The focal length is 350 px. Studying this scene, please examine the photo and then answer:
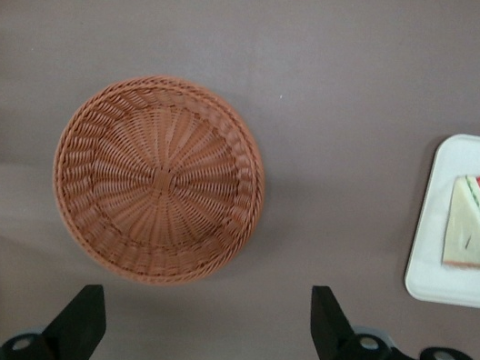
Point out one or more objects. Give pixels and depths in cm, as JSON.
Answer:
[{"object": "tray", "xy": [452, 274], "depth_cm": 56.1}]

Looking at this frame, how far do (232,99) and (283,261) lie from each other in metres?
0.264

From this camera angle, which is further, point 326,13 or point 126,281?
point 126,281

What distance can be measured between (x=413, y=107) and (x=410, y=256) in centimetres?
23.1

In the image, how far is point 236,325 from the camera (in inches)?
23.02

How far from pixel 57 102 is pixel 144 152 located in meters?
0.149

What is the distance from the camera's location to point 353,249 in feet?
1.832

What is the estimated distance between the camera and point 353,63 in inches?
19.93

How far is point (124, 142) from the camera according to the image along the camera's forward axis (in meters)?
0.519

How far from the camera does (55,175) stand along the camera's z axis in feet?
1.586

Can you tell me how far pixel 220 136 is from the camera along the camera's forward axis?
51.2cm

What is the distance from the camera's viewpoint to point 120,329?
588mm

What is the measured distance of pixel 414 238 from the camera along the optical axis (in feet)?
1.814

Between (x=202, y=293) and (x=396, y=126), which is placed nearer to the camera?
(x=396, y=126)

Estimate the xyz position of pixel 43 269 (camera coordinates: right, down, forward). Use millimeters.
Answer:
(-321, 146, 569)

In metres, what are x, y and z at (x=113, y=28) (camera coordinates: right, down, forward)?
(-0.181, -0.216, 0.499)

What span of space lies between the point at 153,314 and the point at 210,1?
49.1 centimetres

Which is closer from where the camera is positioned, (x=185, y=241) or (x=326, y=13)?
(x=326, y=13)
